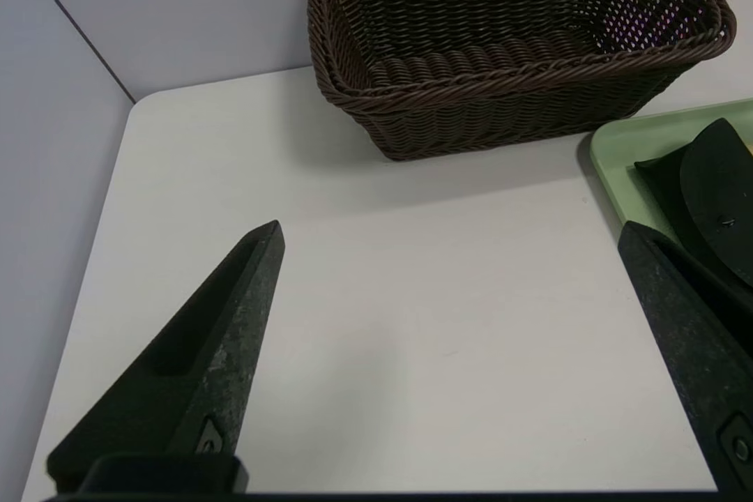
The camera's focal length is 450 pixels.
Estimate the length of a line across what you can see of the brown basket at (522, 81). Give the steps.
True span: about 26.2 cm
Opposite edges: (317, 80), (673, 80)
Span in pixels = 673 - 317 = 356 px
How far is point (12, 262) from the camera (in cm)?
31.3
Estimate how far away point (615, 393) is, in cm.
28.1
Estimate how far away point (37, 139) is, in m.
0.35
